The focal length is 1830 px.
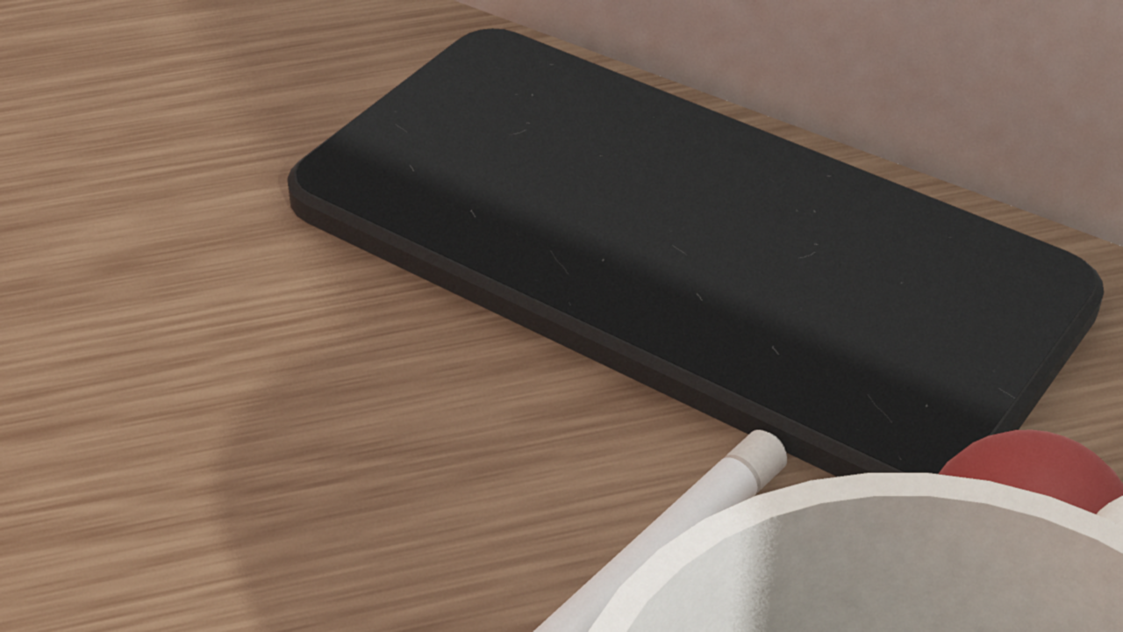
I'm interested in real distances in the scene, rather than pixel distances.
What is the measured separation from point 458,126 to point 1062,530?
23.4cm

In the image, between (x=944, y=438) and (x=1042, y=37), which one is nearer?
(x=944, y=438)

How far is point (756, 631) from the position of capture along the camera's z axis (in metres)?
0.19

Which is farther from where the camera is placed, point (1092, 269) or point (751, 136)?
point (751, 136)

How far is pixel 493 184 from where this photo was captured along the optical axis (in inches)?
14.77

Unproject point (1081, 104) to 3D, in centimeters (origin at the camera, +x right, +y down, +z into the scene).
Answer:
(10.2, -4.2, 36.0)

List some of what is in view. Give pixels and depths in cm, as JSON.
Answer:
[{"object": "phone", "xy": [704, 255], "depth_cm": 35.9}]

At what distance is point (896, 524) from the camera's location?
18.0 cm

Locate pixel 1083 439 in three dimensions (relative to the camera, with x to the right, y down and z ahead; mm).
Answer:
(96, 23, 334)

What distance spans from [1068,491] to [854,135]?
0.14 meters

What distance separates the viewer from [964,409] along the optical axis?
32.8cm

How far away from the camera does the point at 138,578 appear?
30.9 cm

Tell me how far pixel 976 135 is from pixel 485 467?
12.9cm

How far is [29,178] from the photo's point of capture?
1.278ft

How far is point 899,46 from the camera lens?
0.38 meters

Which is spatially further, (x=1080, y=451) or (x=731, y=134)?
(x=731, y=134)

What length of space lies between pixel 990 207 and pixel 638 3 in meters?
0.09

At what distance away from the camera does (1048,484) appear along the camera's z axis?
11.01 inches
